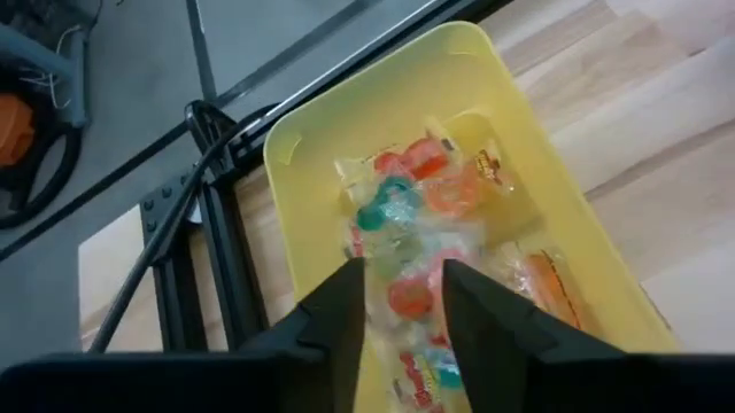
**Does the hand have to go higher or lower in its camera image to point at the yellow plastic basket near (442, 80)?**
up

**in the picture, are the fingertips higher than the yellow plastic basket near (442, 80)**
no

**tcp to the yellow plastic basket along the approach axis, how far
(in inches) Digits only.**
4.6

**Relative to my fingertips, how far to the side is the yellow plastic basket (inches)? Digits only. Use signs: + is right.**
+1.1

